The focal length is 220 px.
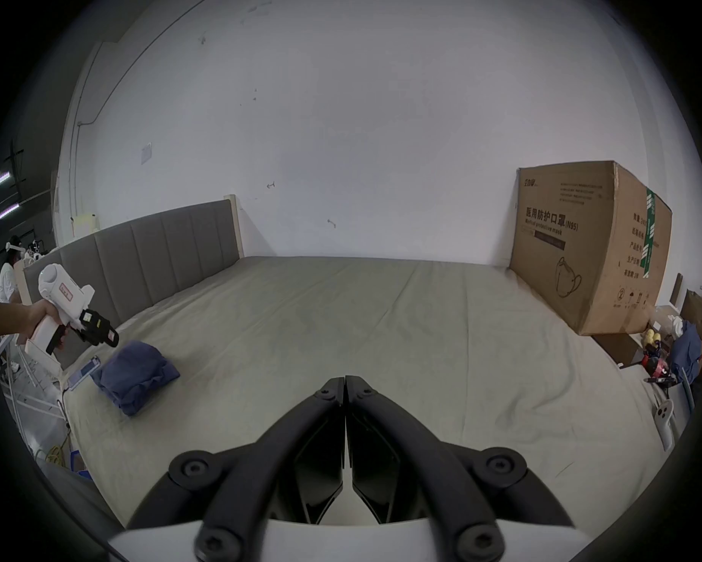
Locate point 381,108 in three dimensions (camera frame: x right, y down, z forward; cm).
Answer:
(14.0, -79.8, 78.5)

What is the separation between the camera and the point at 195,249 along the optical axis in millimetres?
849

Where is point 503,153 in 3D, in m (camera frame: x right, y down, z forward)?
(0.718, -0.601, 0.730)

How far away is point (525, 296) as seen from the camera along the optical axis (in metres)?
0.607

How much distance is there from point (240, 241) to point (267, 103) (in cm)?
82.9

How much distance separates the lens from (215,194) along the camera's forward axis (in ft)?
3.692

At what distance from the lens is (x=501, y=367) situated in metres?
0.345

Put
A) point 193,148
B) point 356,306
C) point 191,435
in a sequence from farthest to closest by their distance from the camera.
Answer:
point 193,148, point 356,306, point 191,435

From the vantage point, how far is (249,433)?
0.806 feet

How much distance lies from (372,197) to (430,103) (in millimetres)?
555

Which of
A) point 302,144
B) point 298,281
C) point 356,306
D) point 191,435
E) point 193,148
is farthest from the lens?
point 193,148

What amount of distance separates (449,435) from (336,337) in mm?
312

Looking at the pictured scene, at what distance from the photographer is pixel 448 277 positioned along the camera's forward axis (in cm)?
78.4

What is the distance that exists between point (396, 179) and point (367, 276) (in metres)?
0.486

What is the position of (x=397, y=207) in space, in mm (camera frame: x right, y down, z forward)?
(219, -345, 958)

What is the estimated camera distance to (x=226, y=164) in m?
1.034

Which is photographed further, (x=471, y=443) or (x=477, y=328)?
(x=477, y=328)

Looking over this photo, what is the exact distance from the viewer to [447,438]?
234mm

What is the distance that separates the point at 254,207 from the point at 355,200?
1.918 ft

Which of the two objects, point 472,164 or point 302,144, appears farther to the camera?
point 302,144

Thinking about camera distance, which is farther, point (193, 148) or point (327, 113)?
point (193, 148)

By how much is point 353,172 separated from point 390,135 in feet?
0.826

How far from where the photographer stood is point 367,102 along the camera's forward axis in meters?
0.783
